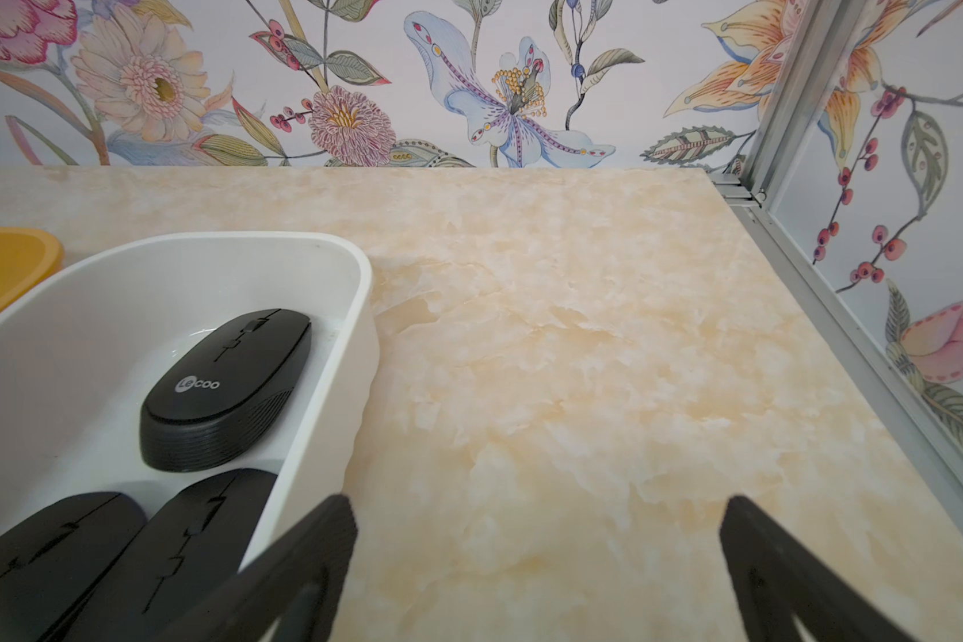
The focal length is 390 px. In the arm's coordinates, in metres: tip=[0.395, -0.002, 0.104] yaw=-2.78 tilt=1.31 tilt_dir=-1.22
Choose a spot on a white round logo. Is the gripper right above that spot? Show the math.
White round logo: at (188, 381)
Going straight down, the gripper lands at: (534, 622)
Gap right in the picture ≈ -0.176 m
Gap up in the picture ≈ 0.083 m
Picture right, in the arm's axes = (cos(yaw), sin(yaw)) = (cos(-2.78), sin(-2.78)) = (-0.935, -0.354)
Picture up, in the arm's axes = (-sin(yaw), cos(yaw)) = (0.354, -0.935)
Move = gap right × picture right + gap up × picture up = -0.176 × (-0.935, -0.354) + 0.083 × (0.354, -0.935) = (0.194, -0.015) m
Target = tip + move = (0.395, -0.002) + (0.194, -0.015) = (0.589, -0.017) m
Distance to move = √(0.194² + (-0.015)²) = 0.195 m
Lined up (within 0.02 m)? 0.195 ≥ 0.02, so no
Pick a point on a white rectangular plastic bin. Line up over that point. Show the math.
White rectangular plastic bin: at (96, 333)
Going straight down, the gripper lands at: (534, 622)
Gap right in the picture ≈ -0.247 m
Gap up in the picture ≈ 0.111 m
Picture right, in the arm's axes = (cos(yaw), sin(yaw)) = (cos(-2.78), sin(-2.78)) = (-0.935, -0.354)
Picture up, in the arm's axes = (-sin(yaw), cos(yaw)) = (0.354, -0.935)
Move = gap right × picture right + gap up × picture up = -0.247 × (-0.935, -0.354) + 0.111 × (0.354, -0.935) = (0.270, -0.016) m
Target = tip + move = (0.395, -0.002) + (0.270, -0.016) = (0.665, -0.018) m
Distance to move = √(0.270² + (-0.016)²) = 0.270 m
Already lined up (within 0.02 m)? 0.270 ≥ 0.02, so no
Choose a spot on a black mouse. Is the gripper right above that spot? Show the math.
Black mouse: at (211, 407)
Going straight down, the gripper lands at: (534, 622)
Gap right in the picture ≈ -0.158 m
Gap up in the picture ≈ 0.071 m
Picture right, in the arm's axes = (cos(yaw), sin(yaw)) = (cos(-2.78), sin(-2.78)) = (-0.935, -0.354)
Picture up, in the arm's axes = (-sin(yaw), cos(yaw)) = (0.354, -0.935)
Move = gap right × picture right + gap up × picture up = -0.158 × (-0.935, -0.354) + 0.071 × (0.354, -0.935) = (0.173, -0.010) m
Target = tip + move = (0.395, -0.002) + (0.173, -0.010) = (0.568, -0.012) m
Distance to move = √(0.173² + (-0.010)²) = 0.173 m
Lined up (within 0.02 m)? 0.173 ≥ 0.02, so no
